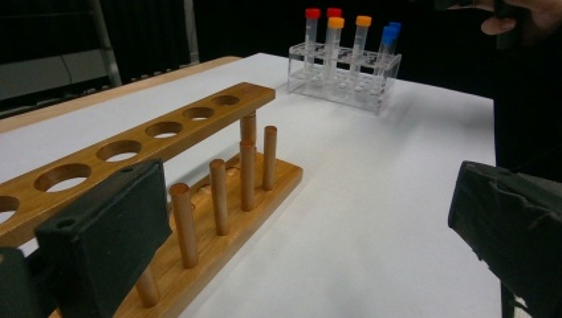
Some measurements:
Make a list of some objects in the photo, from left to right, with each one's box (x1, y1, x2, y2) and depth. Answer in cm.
- wooden test tube rack: [0, 83, 302, 317], 16.8 cm
- clear plastic tube rack: [288, 42, 402, 115], 42.5 cm
- blue-capped test tube: [305, 8, 321, 74], 43.4 cm
- blue-capped test tube: [323, 17, 345, 82], 39.8 cm
- red-capped test tube: [326, 8, 342, 19], 44.2 cm
- blue-capped test tube: [350, 16, 371, 82], 42.6 cm
- blue-capped test tube: [376, 26, 398, 76], 36.9 cm

